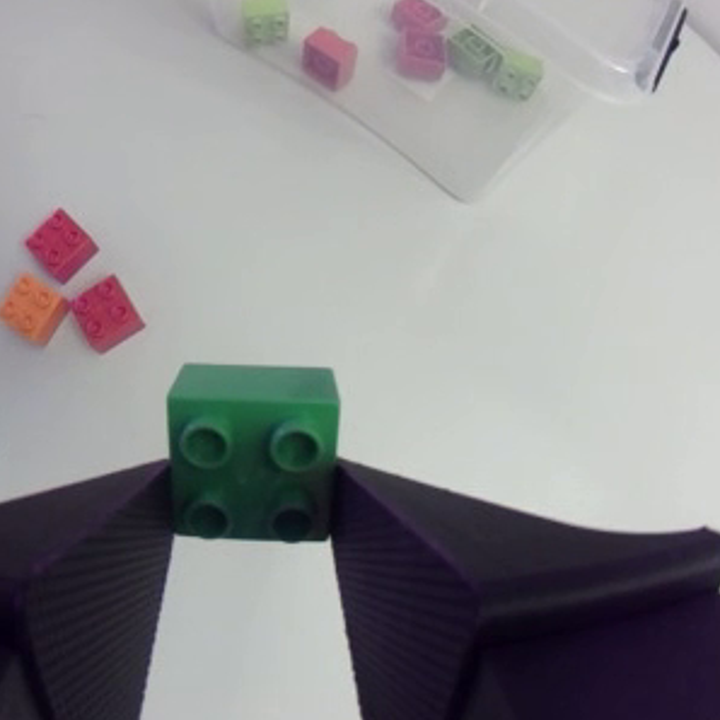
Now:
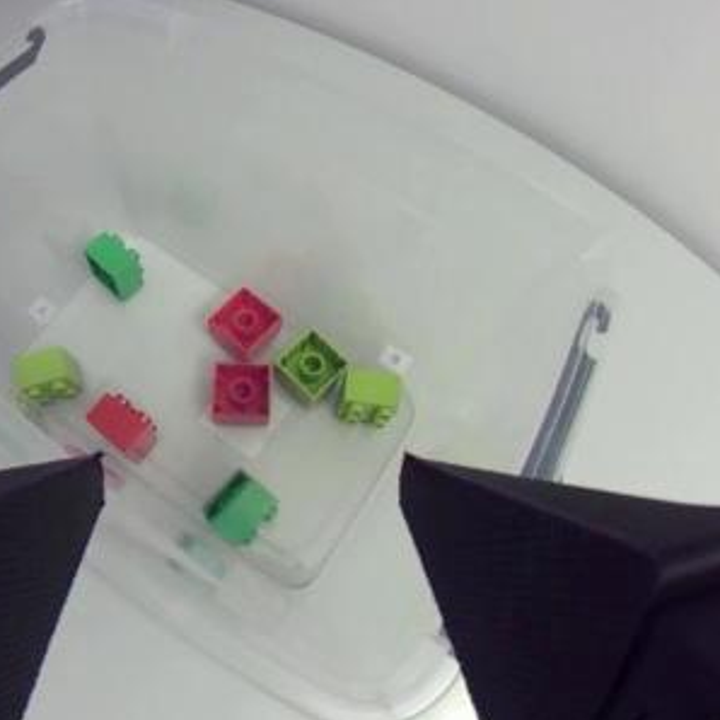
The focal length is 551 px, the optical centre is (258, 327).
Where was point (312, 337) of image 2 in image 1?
[474, 27]
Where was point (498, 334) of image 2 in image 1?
[618, 15]
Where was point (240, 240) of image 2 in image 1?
out of view
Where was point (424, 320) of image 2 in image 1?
[563, 8]
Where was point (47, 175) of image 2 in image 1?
out of view
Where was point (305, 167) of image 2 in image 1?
out of view
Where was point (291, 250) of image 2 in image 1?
out of view
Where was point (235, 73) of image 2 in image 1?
out of view
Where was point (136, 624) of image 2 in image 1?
[327, 214]
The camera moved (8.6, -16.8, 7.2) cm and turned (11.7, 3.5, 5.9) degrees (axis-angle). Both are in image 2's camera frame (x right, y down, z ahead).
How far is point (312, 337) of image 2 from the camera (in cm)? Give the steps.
Same point in image 1: (474, 27)
Lens distortion: too large to triangulate
Depth by eye ≈ 32.2 cm
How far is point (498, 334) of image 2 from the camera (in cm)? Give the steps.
Same point in image 1: (618, 15)
Lens distortion: too large to triangulate
Depth by eye ≈ 23.2 cm
